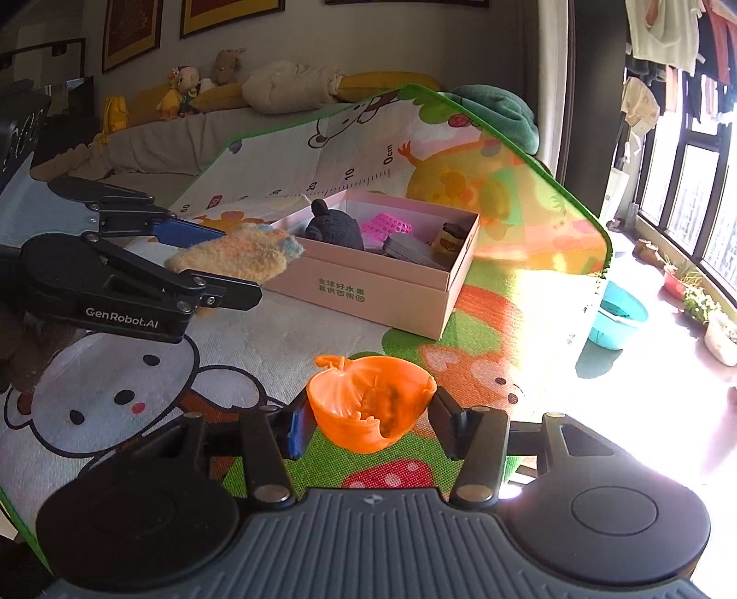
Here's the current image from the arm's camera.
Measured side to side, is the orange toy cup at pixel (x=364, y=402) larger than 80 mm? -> No.
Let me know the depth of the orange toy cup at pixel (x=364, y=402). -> 125 mm.
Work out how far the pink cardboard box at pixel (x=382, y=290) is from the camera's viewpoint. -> 302 mm.
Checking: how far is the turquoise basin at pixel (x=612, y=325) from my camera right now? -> 1052 mm.
